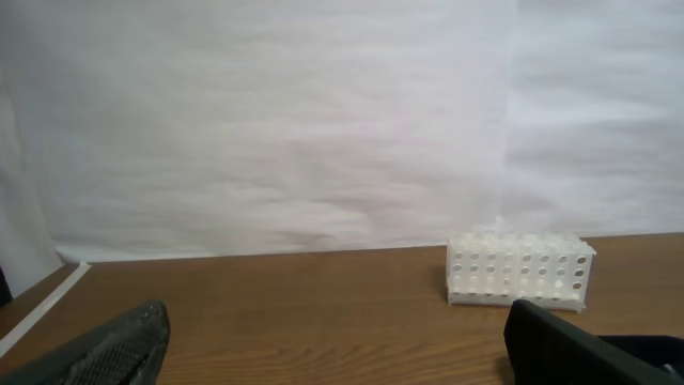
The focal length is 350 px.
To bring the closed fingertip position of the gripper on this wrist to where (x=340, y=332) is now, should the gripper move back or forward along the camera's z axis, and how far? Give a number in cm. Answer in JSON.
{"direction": "forward", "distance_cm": 36.8}

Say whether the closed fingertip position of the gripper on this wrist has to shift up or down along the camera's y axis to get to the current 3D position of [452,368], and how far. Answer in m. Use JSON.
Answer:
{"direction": "down", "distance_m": 0.164}

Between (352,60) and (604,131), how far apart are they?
466mm

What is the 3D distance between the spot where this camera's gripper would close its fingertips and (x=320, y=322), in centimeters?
41.7

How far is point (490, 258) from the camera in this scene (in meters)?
0.48

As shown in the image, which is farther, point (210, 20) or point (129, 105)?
point (129, 105)

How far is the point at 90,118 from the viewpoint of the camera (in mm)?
633

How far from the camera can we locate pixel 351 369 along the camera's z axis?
40.3 cm

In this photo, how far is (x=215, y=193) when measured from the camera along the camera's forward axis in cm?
66.8

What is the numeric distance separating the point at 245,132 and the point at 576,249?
21.69 inches

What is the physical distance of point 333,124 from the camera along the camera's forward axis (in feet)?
2.04

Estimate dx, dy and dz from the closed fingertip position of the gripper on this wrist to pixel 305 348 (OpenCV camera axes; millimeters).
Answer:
(-37, 161, 343)

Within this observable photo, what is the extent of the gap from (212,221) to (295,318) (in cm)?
29.2

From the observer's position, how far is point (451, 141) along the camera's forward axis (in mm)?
624

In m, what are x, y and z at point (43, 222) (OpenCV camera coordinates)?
(-0.597, 0.061, 0.704)

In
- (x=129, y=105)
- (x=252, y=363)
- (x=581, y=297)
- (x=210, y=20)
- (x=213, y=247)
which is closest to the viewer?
(x=252, y=363)

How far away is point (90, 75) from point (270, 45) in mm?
330

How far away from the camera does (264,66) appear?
0.60 m

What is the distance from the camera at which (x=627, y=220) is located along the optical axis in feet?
2.17

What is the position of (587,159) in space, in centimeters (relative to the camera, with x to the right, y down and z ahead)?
(46.3, -6.1, 62.8)

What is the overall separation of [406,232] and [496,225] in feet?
0.57

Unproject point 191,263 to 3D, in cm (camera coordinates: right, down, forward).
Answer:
(-28.0, 13.8, 68.0)

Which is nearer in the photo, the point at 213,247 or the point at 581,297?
the point at 581,297

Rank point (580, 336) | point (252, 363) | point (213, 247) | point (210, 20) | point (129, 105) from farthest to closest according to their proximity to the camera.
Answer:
point (213, 247), point (129, 105), point (210, 20), point (252, 363), point (580, 336)

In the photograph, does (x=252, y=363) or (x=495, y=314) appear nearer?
(x=252, y=363)

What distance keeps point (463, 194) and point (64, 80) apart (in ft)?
2.48

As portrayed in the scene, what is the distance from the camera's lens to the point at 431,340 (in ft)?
1.44
